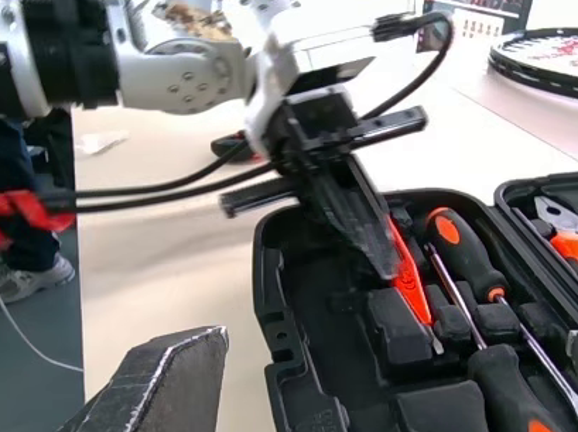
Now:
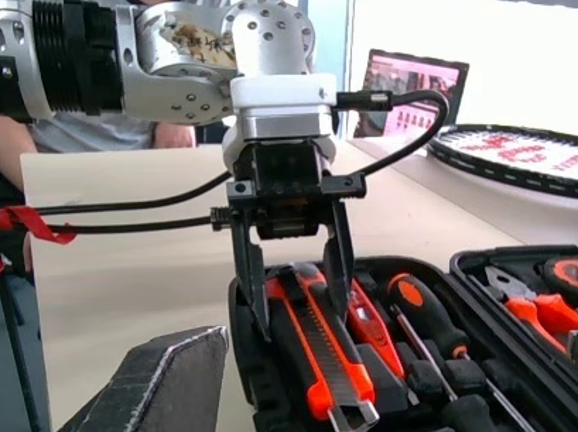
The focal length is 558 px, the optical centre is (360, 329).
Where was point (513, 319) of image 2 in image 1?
[558, 258]
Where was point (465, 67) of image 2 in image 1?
out of view
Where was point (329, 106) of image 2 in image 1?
moved
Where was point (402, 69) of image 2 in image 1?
out of view
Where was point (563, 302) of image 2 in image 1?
out of view
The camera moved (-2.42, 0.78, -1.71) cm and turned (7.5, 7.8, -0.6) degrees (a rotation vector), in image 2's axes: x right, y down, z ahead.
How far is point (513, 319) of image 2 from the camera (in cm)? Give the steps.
In image 1: (558, 258)
Lens distortion: small
With the camera's turn undone = (558, 258) rotated by (-7.5, -7.8, 0.6) degrees = (475, 334)
Disparity in x = 475 − 513 = -38 px
Pixels from centre = 475 − 360 = 115 px
Depth = (focal length × move right − pixels from centre × move ahead) ÷ disparity = (558 × (-2.42) − 115 × (-1.71)) ÷ (-38) = (-1350.36 − (-196.65)) ÷ (-38) = -1153.71 ÷ (-38) = 30.4 cm
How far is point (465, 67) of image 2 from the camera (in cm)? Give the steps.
In image 1: out of view, so can't triangulate
Depth by eye ≈ 93.2 cm
